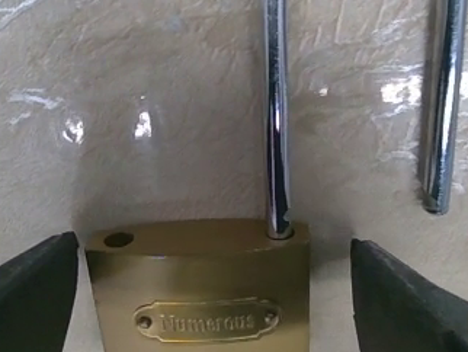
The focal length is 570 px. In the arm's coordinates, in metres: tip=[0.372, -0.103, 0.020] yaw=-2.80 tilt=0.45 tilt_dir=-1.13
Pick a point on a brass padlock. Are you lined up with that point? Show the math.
Brass padlock: at (201, 301)
Spot straight below the gripper: (212, 246)
Error right in the image ≈ -0.002 m
Error up in the image ≈ -0.010 m
Image right, in the arm's axes = (cos(yaw), sin(yaw)) = (cos(-2.80), sin(-2.80)) = (-0.942, -0.335)
Image up, in the arm's axes = (-sin(yaw), cos(yaw)) = (0.335, -0.942)
Move = error right · image right + error up · image up = -0.002 · (-0.942, -0.335) + (-0.010) · (0.335, -0.942) = (-0.001, 0.010) m
Target = tip + move = (0.372, -0.103) + (-0.001, 0.010) = (0.371, -0.093) m
Length of the move = √((-0.001)² + 0.010²) = 0.010 m
Lined up (within 0.02 m)? 0.010 < 0.02, so yes
